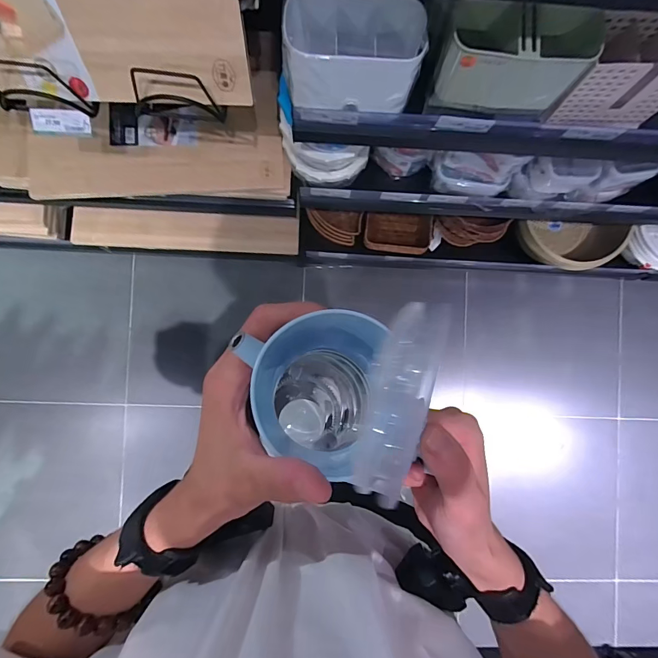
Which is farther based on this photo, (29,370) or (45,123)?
(29,370)

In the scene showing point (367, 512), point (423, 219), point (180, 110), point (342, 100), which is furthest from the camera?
point (423, 219)

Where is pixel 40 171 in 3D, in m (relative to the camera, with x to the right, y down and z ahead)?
(-0.671, -0.361, 0.953)

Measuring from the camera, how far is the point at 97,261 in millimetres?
1474

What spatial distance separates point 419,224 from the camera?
1.257 meters

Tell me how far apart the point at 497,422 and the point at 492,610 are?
1.471m

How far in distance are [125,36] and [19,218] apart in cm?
85.9

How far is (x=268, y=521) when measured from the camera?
28.9cm

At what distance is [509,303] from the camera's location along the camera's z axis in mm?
1460

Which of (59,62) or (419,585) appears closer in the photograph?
(419,585)

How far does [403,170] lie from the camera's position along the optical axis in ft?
3.099

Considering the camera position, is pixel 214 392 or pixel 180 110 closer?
pixel 214 392

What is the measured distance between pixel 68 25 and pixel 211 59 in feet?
0.658

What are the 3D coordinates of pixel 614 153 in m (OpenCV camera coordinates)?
(0.581, -0.351, 0.801)

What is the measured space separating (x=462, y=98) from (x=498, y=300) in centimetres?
94.9

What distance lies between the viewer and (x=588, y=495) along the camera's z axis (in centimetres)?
141.9

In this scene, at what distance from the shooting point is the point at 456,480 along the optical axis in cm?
18.3

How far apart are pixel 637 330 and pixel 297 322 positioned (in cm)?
196.4

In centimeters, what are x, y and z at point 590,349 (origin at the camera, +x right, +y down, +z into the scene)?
(98.3, 8.3, 142.6)

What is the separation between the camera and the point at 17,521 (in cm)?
131.8

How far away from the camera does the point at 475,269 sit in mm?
1408

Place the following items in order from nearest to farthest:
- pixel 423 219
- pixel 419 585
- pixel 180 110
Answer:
1. pixel 419 585
2. pixel 180 110
3. pixel 423 219

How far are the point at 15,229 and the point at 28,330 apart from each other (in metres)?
0.367
